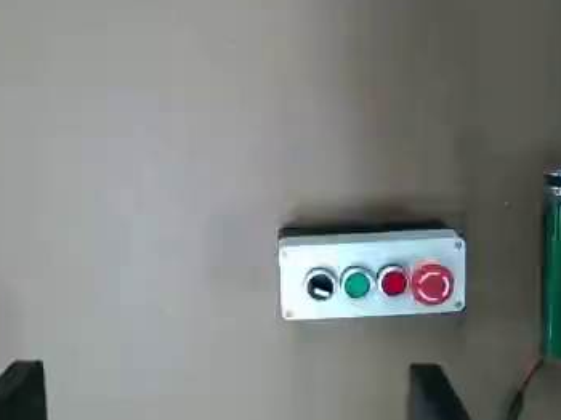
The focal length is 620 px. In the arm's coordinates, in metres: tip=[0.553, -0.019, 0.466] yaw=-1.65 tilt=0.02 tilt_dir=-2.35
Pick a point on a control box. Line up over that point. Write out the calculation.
Control box: at (369, 274)
Spot straight below the gripper: (257, 158)
Error right in the picture ≈ 0.102 m
Error up in the picture ≈ -0.098 m
Picture right, in the arm's axes = (cos(yaw), sin(yaw)) = (cos(-1.65), sin(-1.65)) = (-0.079, -0.997)
Picture up, in the arm's axes = (-sin(yaw), cos(yaw)) = (0.997, -0.079)
Move = error right × picture right + error up × picture up = 0.102 × (-0.079, -0.997) + (-0.098) × (0.997, -0.079) = (-0.106, -0.094) m
Goal = tip + move = (0.553, -0.019) + (-0.106, -0.094) = (0.447, -0.113) m
Length of the move = √((-0.106)² + (-0.094)²) = 0.142 m
Already lined up (within 0.02 m)? 0.142 ≥ 0.02, so no
